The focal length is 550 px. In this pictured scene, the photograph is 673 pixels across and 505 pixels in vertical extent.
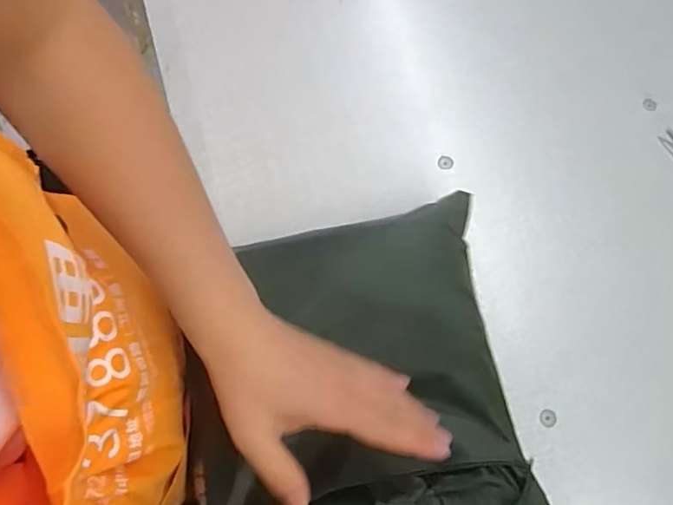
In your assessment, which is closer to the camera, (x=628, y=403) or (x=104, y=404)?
(x=104, y=404)

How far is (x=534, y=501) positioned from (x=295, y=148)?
35.9 centimetres

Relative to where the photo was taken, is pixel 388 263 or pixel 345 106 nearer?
pixel 388 263

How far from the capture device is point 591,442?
440mm

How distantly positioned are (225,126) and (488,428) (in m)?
0.36

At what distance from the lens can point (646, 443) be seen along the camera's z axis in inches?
17.31

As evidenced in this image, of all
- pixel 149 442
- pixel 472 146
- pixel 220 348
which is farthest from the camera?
pixel 472 146

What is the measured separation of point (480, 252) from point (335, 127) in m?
0.18

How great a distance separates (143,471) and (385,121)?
359mm

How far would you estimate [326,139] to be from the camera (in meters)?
0.53

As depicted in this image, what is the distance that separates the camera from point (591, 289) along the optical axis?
0.48 m

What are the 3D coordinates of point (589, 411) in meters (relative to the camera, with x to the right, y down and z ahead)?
(0.212, 0.133, 0.448)

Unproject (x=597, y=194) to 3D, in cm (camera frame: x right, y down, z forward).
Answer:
(24.6, -5.5, 50.4)

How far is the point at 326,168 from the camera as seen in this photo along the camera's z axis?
0.52 m

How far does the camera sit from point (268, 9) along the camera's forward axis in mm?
577

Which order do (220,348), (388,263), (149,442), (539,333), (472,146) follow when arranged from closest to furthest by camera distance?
(220,348)
(149,442)
(388,263)
(539,333)
(472,146)

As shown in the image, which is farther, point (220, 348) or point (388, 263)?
point (388, 263)

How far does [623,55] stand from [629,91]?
4.2 centimetres

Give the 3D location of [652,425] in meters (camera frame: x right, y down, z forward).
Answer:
(0.265, 0.145, 0.444)

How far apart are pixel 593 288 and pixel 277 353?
30.5 cm

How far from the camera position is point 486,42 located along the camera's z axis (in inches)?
22.05

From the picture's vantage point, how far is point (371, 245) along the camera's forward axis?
1.391 feet

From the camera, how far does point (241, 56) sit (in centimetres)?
56.6
